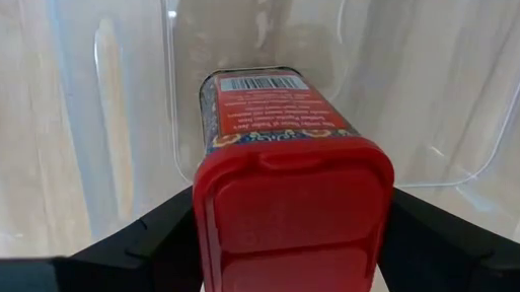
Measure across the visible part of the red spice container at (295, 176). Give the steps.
Physical size ≈ 4.6 cm
Edges: (194, 193), (390, 193)
Size in the image = 390 - 194 = 196 px
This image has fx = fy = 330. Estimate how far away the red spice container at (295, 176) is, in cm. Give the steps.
Depth = focal length × physical size / size in the image = 330 × 4.6 / 196 = 7.7 cm
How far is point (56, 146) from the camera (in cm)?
14.9
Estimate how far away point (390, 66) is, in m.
0.155
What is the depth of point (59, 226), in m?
0.167
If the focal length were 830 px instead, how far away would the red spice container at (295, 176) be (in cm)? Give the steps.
Depth = focal length × physical size / size in the image = 830 × 4.6 / 196 = 19.5 cm
